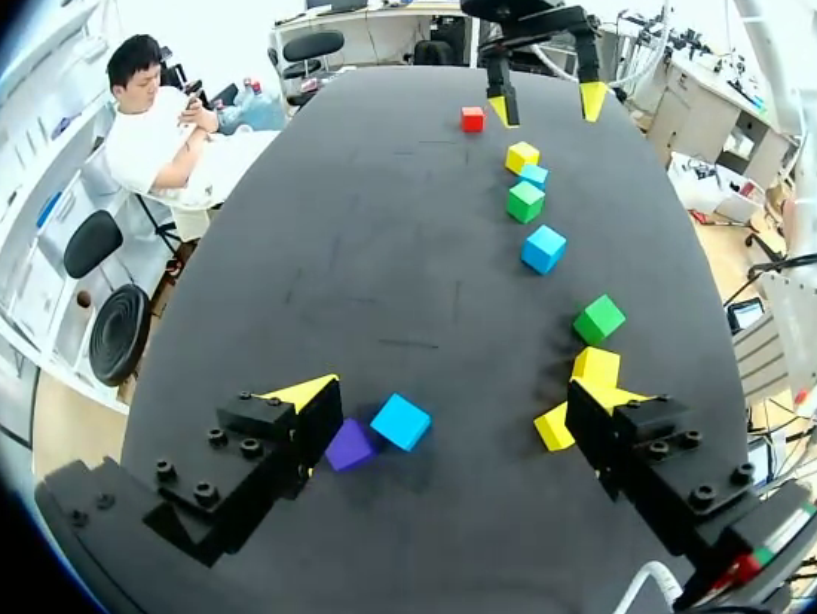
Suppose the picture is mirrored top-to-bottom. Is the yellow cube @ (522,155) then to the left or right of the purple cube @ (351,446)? Right.
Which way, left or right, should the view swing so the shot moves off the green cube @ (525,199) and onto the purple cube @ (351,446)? Left.
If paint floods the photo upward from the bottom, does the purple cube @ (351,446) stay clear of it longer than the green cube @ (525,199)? No.
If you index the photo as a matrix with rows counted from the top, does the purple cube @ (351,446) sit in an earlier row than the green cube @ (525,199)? No.
